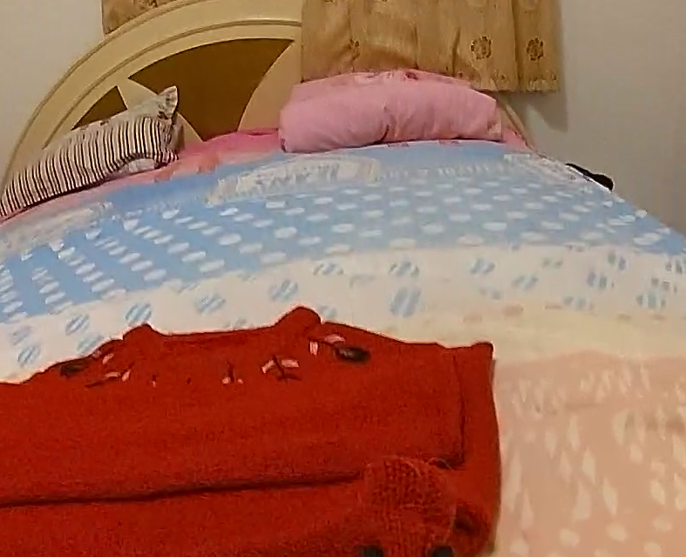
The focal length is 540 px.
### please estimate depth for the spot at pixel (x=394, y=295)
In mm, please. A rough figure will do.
448 mm

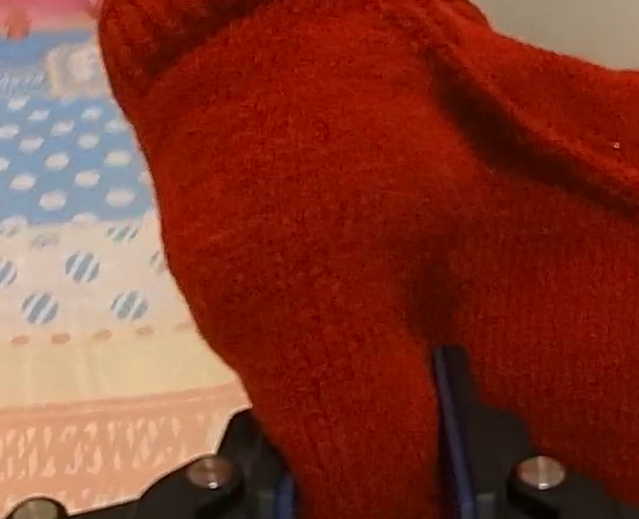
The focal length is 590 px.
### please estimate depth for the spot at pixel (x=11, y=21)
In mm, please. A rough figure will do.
1072 mm

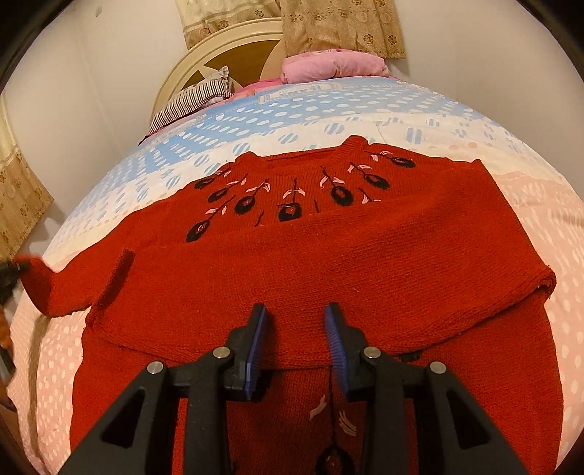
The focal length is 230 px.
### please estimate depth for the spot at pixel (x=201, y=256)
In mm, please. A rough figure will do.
167 mm

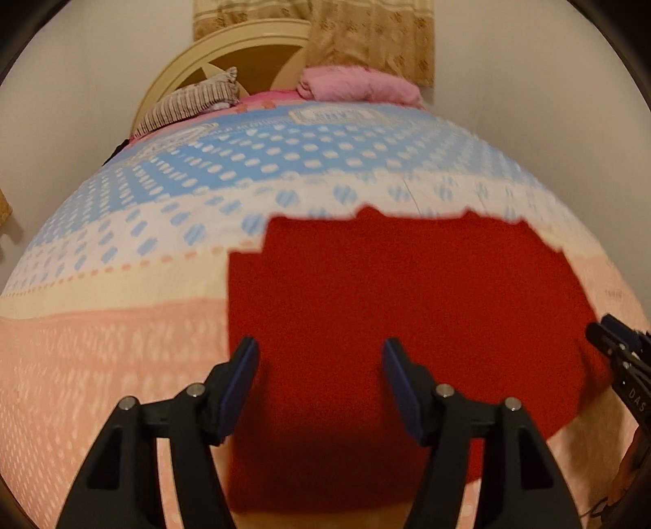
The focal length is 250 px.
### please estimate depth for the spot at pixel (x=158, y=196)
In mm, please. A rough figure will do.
362 mm

